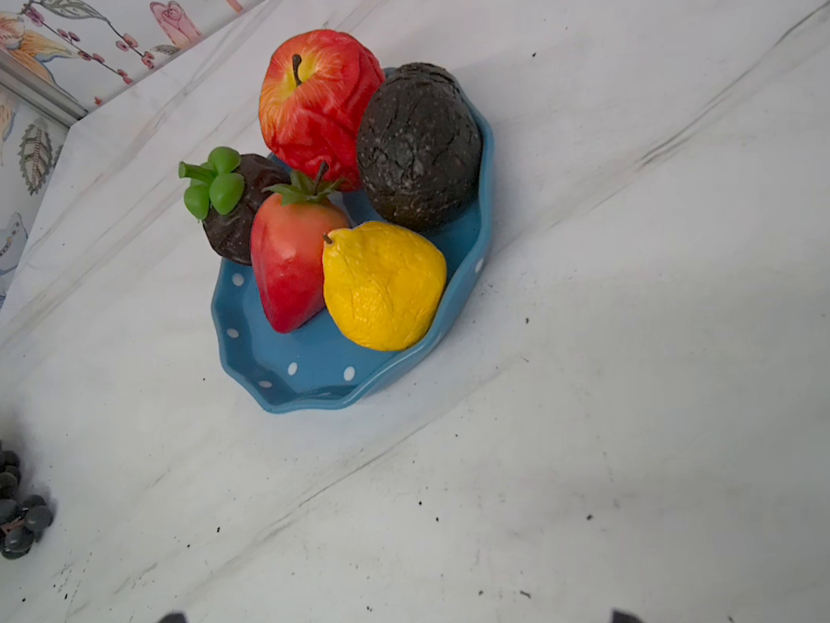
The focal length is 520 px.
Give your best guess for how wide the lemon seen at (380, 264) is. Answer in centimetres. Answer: 5.3 centimetres wide.
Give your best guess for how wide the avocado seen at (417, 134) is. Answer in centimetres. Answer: 5.6 centimetres wide.
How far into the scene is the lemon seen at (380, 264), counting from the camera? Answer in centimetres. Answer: 22.3 centimetres or so.
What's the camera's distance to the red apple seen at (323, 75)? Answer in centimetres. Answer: That's 26.1 centimetres.
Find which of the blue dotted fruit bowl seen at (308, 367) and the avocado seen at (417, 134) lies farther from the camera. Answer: The blue dotted fruit bowl, I'd say.
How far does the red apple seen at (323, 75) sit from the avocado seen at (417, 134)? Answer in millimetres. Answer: Best guess: 74 millimetres.
